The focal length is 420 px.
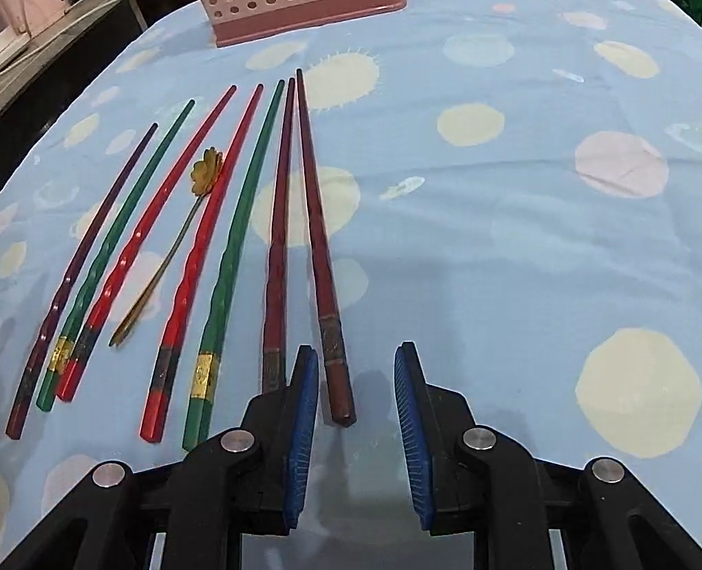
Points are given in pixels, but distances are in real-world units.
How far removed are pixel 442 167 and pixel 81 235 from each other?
0.717 feet

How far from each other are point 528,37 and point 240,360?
0.267 m

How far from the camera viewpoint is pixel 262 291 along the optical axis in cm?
17.3

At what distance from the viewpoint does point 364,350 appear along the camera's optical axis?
0.148m

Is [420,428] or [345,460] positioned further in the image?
[345,460]

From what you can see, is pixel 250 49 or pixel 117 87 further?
pixel 117 87

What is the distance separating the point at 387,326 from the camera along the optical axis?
0.151 m

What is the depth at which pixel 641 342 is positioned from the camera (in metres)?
0.122

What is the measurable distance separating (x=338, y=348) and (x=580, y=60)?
227 mm

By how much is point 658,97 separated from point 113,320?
1.045 feet

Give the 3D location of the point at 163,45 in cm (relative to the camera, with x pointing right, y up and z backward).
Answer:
(-22.4, 27.9, -41.0)

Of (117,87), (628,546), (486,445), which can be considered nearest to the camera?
(628,546)

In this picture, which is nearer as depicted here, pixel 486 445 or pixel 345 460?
pixel 486 445

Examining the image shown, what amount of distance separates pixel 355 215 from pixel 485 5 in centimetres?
24.1

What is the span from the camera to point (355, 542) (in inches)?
4.42

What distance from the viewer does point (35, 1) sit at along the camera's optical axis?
49.3cm

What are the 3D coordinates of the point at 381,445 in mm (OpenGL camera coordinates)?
(10, -51, -128)

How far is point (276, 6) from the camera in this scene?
1.011 ft

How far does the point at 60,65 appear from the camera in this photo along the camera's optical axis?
1.704 feet

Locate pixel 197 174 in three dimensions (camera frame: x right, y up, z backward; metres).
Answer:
(-0.087, 0.061, -0.223)

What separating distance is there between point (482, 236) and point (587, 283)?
0.149 ft

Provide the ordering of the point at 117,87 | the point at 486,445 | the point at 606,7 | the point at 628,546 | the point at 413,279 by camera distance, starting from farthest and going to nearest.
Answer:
1. the point at 117,87
2. the point at 606,7
3. the point at 413,279
4. the point at 486,445
5. the point at 628,546

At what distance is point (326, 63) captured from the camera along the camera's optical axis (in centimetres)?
26.7
